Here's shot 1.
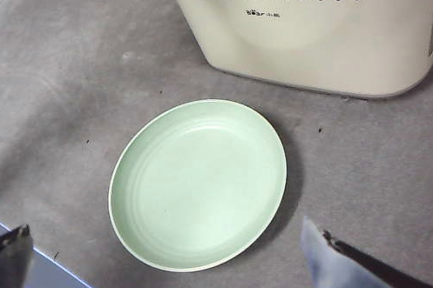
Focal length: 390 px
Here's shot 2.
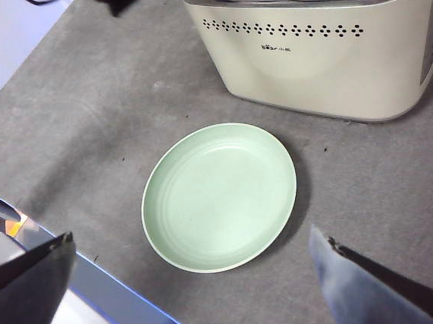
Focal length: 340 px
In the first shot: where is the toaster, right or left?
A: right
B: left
A
